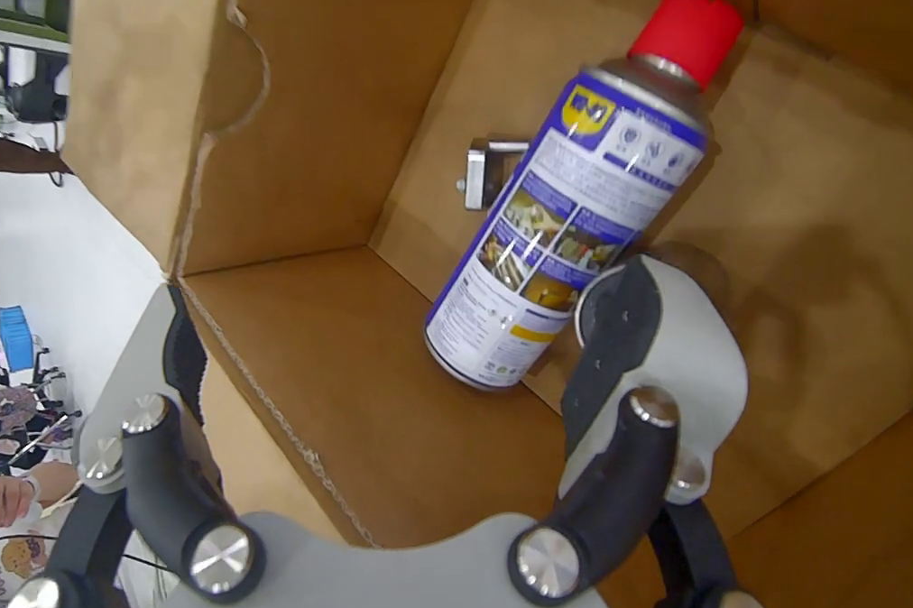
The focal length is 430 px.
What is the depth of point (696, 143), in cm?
16.1
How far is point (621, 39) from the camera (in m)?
0.21
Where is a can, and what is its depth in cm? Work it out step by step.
Position in the image: (563, 201)
Edges: (442, 368), (727, 5)
Size in the image = sqrt((727 - 442)**2 + (368 - 5)**2) = 462 px
Actual size ~ 20.3 cm
Depth = focal length * actual size / size in the image = 430 * 20.3 / 462 = 18.9 cm
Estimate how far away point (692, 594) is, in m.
0.07
